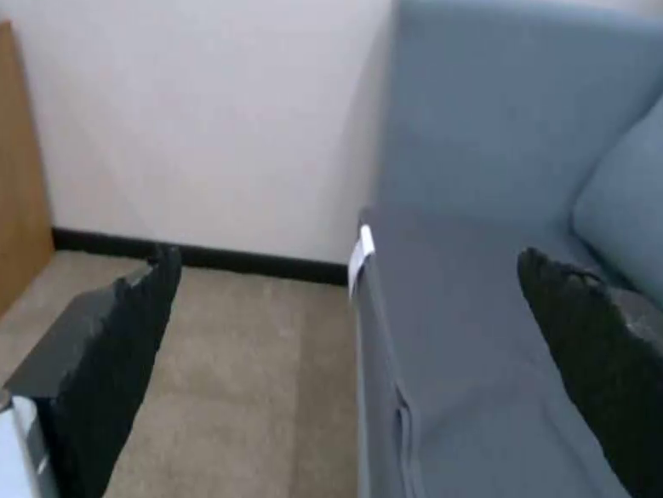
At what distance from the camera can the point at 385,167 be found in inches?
34.35

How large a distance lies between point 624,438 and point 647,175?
0.741 meters

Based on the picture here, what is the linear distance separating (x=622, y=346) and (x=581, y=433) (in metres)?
0.426

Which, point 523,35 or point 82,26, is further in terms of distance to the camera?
point 82,26

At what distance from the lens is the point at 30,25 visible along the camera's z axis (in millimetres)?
913

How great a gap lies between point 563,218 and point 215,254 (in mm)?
840

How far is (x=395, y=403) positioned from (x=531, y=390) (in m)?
0.168

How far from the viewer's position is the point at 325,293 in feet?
3.731

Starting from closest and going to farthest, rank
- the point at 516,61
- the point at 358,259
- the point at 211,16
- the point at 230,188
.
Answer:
1. the point at 358,259
2. the point at 516,61
3. the point at 211,16
4. the point at 230,188

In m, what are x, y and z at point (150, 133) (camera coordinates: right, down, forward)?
(-0.449, -0.215, 1.006)

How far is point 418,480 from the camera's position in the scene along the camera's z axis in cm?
36.7

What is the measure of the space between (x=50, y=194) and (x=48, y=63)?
25.9 centimetres

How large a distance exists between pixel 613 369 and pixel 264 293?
104.0cm

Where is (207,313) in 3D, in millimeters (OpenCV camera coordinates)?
(-310, 121, 1012)

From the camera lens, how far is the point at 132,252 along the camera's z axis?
1115 mm

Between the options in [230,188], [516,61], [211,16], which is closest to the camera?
[516,61]

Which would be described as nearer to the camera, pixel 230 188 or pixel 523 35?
pixel 523 35

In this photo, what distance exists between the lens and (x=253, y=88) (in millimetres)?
971

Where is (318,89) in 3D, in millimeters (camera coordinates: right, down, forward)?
(-31, -280, 974)

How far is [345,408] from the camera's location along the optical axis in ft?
2.845

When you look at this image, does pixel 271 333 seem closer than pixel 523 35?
No

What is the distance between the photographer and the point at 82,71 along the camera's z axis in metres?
0.951

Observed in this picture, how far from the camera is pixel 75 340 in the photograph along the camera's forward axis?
0.082 metres
